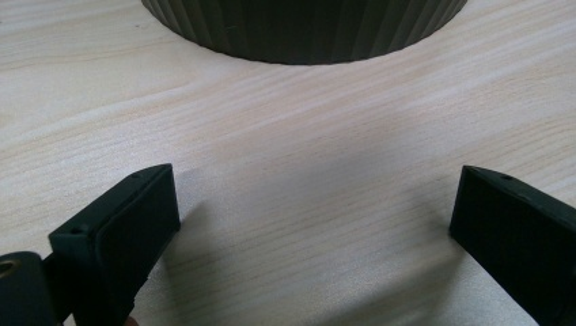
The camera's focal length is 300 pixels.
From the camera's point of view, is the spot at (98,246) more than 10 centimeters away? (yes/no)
No
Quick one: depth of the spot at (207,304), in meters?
0.088
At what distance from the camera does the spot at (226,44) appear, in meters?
0.126
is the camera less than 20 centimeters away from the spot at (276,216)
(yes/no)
Yes
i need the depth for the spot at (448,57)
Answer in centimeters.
13.1
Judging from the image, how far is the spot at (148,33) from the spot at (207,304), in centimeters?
12.3
